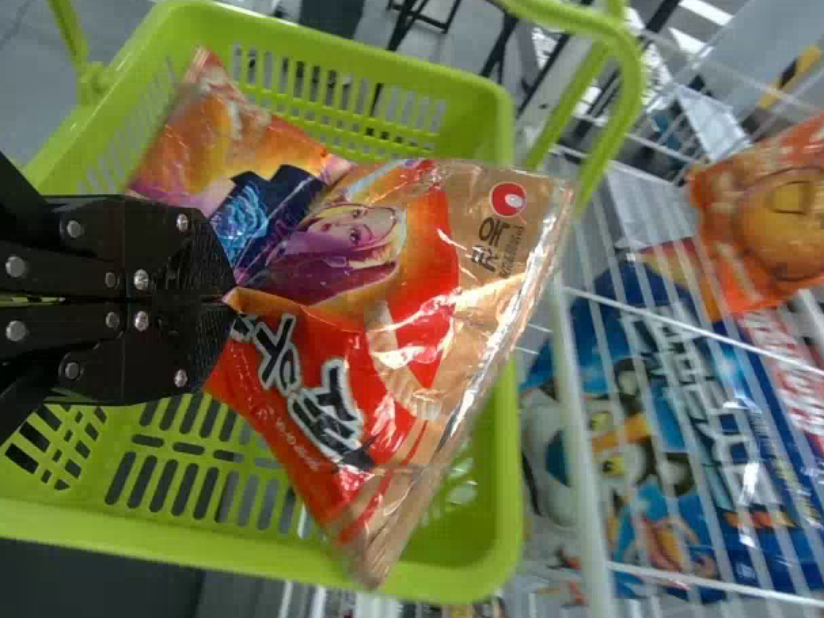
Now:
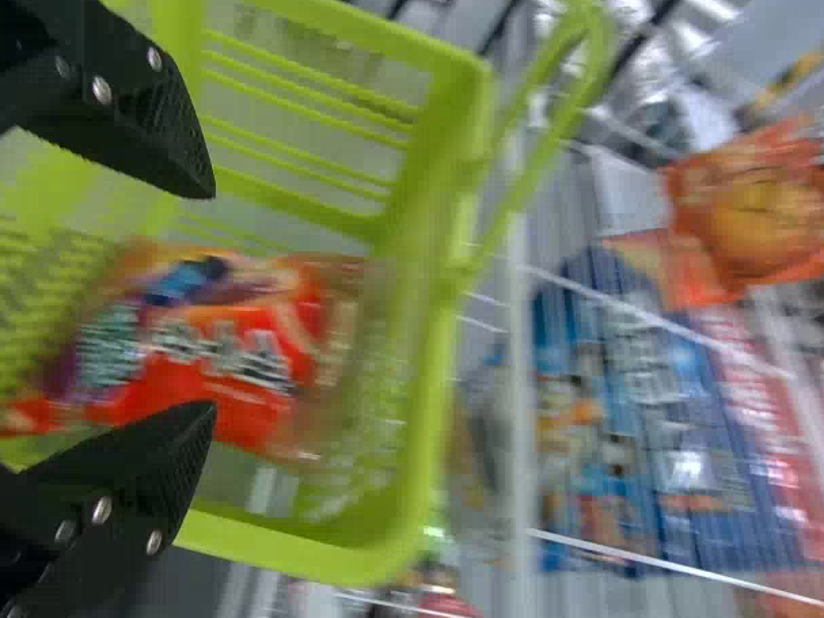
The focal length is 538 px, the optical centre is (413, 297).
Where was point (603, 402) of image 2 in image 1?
[652, 420]
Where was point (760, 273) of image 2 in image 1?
[802, 276]
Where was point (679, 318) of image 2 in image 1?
[719, 327]
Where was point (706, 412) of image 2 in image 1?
[760, 422]
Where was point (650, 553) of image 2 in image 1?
[722, 577]
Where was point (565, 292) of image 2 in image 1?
[601, 309]
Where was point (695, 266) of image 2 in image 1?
[732, 273]
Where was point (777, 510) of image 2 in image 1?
out of view
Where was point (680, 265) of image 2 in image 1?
[717, 274]
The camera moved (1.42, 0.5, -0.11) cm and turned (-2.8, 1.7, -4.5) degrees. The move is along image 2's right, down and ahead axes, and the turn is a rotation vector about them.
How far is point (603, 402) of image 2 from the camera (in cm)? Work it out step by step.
Same point in image 1: (652, 420)
Lens distortion: small
With the camera's turn undone = (652, 420) rotated by (2.8, -1.7, 4.5) degrees = (622, 409)
Shift in x = 622 - 603 = 19 px
Pixels from centre = 622 - 413 = 209 px
Depth = (focal length × move right - pixels from centre × move ahead) / shift = (538 × 1.42 - 209 × (-0.11)) / 19 = (763.96 - (-22.99)) / 19 = 786.95 / 19 = 41.4 cm
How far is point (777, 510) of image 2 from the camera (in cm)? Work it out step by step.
Same point in image 1: out of view, so can't triangulate
Depth by eye ≈ 35.3 cm
